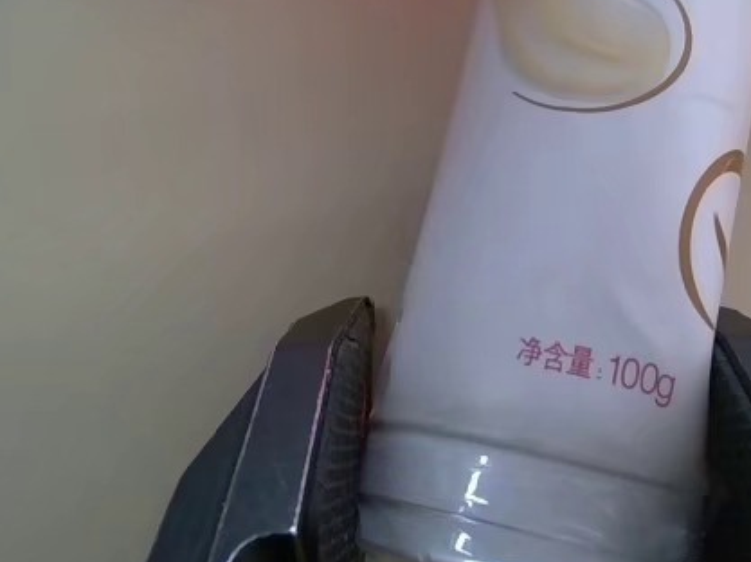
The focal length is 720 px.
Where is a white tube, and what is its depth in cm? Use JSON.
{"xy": [537, 447], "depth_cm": 7.2}
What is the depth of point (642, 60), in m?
0.085
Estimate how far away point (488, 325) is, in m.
0.077
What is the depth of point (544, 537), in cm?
6.9
